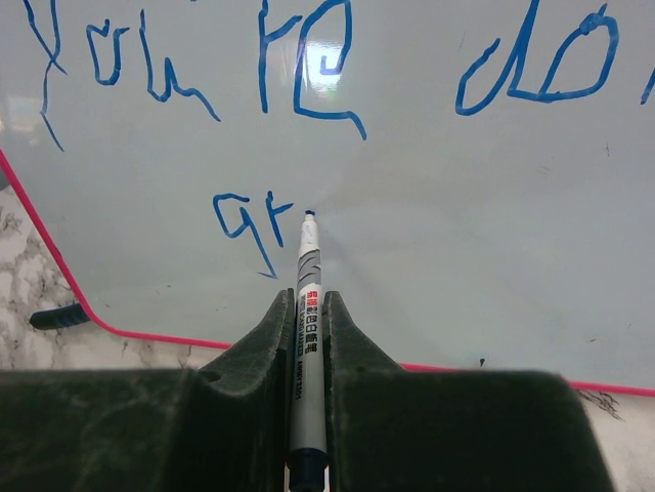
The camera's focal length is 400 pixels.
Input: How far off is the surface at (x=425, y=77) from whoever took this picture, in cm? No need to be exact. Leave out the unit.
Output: 16
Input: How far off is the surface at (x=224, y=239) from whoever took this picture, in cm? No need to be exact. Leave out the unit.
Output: 22
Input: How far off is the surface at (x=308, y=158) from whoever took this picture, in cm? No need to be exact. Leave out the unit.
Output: 19
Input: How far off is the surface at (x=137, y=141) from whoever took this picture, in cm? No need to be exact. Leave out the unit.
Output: 20
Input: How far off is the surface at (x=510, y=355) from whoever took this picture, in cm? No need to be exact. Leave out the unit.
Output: 24
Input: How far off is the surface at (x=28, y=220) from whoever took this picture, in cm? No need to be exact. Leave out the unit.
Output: 41
